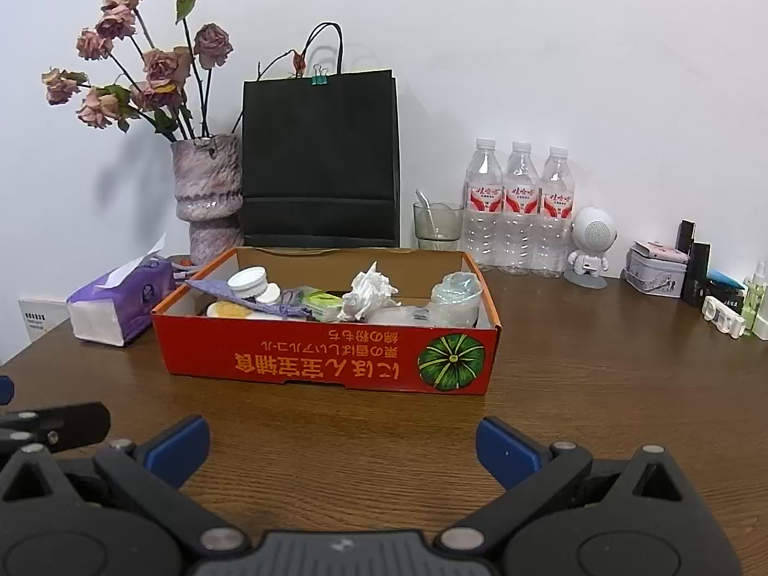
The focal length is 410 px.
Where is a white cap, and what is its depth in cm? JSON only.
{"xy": [247, 279], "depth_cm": 41.4}
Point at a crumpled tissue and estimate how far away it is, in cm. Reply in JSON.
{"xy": [368, 292], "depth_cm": 40.4}
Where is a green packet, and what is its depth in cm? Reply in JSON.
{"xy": [322, 303], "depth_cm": 46.7}
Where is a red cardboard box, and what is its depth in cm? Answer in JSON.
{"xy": [325, 361], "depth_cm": 37.1}
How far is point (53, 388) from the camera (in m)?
0.388
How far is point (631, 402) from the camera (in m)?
0.338
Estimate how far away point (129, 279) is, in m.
0.473
